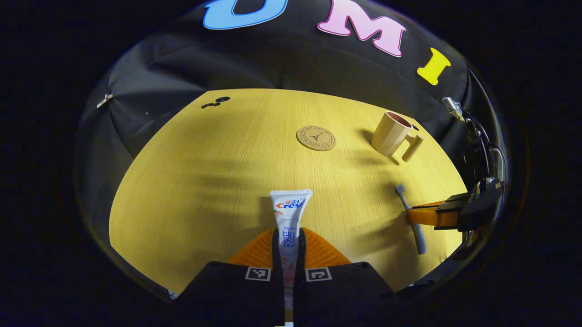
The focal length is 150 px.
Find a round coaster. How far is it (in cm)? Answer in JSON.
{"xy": [316, 137], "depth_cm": 29.9}
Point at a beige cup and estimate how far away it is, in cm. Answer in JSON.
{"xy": [391, 134], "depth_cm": 25.3}
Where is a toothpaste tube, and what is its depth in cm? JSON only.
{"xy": [289, 200], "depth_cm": 14.0}
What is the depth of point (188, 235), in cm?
13.8
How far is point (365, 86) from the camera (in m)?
0.469
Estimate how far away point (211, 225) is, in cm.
15.6
